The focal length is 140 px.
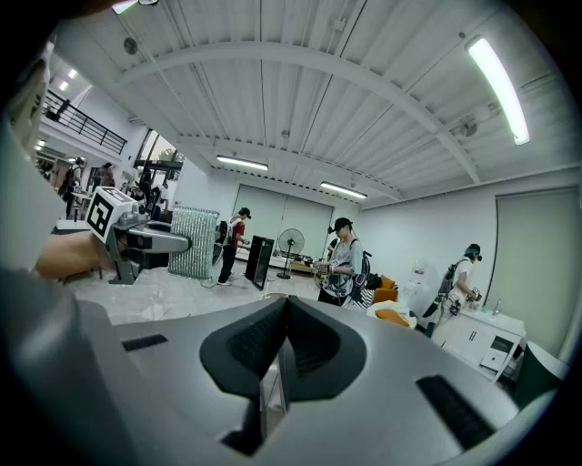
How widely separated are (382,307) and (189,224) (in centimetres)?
305.7

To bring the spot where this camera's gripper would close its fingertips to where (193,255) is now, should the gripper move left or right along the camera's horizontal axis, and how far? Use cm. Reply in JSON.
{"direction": "left", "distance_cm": 15.8}

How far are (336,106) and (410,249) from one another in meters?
3.150

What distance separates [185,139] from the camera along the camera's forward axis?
2354 millimetres

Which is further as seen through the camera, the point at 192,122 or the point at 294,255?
the point at 294,255

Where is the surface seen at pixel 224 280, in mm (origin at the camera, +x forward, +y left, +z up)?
(2600, 1386, -1038)

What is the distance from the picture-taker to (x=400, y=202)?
309.9 cm

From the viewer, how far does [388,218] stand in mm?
3437

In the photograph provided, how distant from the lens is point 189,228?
0.199 metres

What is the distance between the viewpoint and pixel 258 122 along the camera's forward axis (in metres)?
1.868

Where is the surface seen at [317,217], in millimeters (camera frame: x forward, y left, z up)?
(5028, -984, 501)

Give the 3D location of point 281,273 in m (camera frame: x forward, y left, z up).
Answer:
(4.152, 0.302, -1.327)

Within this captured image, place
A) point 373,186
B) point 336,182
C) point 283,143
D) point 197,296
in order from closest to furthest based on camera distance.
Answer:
point 197,296, point 283,143, point 373,186, point 336,182

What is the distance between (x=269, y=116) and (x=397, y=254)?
3.899m

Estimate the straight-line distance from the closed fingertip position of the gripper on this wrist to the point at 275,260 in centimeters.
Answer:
460.9

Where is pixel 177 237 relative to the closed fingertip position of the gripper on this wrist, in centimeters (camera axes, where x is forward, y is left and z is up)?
(7.1, 16.8, 4.3)

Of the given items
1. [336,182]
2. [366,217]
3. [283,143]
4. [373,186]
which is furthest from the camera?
[366,217]

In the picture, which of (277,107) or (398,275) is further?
(398,275)

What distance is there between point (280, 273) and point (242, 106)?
4.087 metres

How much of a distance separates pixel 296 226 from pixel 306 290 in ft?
7.850

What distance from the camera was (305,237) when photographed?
5023 millimetres

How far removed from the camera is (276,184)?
15.389 ft

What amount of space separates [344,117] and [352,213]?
392.3 centimetres

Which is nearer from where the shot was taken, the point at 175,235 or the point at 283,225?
the point at 175,235

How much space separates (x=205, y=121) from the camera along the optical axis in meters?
1.857

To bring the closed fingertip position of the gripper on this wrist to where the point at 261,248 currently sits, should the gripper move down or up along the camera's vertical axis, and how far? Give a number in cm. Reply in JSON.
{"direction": "down", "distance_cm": 32.8}

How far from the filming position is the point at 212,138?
7.993 ft
